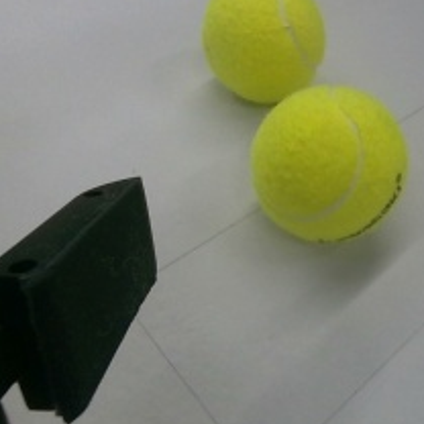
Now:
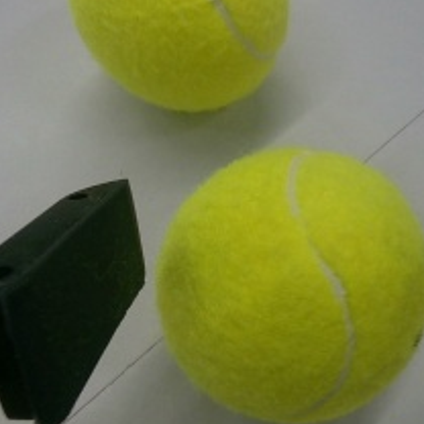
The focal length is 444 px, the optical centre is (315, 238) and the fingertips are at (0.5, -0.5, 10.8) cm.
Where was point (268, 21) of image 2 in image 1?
[315, 42]
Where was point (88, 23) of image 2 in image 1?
[215, 39]
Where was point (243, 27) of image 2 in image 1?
[301, 44]
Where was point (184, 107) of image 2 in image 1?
[261, 94]
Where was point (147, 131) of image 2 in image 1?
[233, 116]
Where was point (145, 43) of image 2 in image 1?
[247, 47]
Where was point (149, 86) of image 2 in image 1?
[243, 75]
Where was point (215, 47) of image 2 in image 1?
[284, 53]
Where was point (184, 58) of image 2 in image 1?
[267, 57]
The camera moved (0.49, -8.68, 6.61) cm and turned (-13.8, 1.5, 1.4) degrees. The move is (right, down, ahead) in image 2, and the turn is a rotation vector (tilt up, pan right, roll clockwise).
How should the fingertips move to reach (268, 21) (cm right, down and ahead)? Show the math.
Match in image 1: (315, 42)
Lens distortion: small
Corrected for the turn = (315, 42) rotated by (13.8, -1.5, -1.4) degrees = (295, -104)
Parallax in y = -104 − 21 = -125 px
Pixels from centre = -104 − 238 = -342 px
Depth = (focal length × move down − pixels from centre × move ahead) / parallax = (444 × (-8.68) − (-342) × 6.61) / (-125) = (-3853.92 − (-2260.62)) / (-125) = -1593.3 / (-125) = 12.7 cm
Right of the camera = (x − centre x) × depth / focal length = (268 − 315) × 12.7 / 444 = -1.3 cm
Down from the camera = (y − centre y) × depth / focal length = (21 − 238) × 12.7 / 444 = -6.2 cm
Offset = (right, down, depth) − fingertips = (-1.3, -6.2, 12.7) − (0.5, -0.5, 10.8) = (-1.8, -5.7, 1.9) cm
Between the fingers? no
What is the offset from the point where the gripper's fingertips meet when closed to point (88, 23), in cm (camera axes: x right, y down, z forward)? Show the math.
Match in image 1: (215, 39)
Lens distortion: small
Corrected for the turn = (215, 39) rotated by (13.8, -1.5, -1.4) degrees = (179, -107)
Parallax in y = -107 − 23 = -130 px
Pixels from centre = -107 − 238 = -345 px
Depth = (focal length × move down − pixels from centre × move ahead) / parallax = (444 × (-8.68) − (-345) × 6.61) / (-130) = (-3853.92 − (-2280.45)) / (-130) = -1573.47 / (-130) = 12.1 cm
Right of the camera = (x − centre x) × depth / focal length = (88 − 315) × 12.1 / 444 = -6.2 cm
Down from the camera = (y − centre y) × depth / focal length = (23 − 238) × 12.1 / 444 = -5.9 cm
Offset = (right, down, depth) − fingertips = (-6.2, -5.9, 12.1) − (0.5, -0.5, 10.8) = (-6.7, -5.4, 1.3) cm
Between the fingers? no
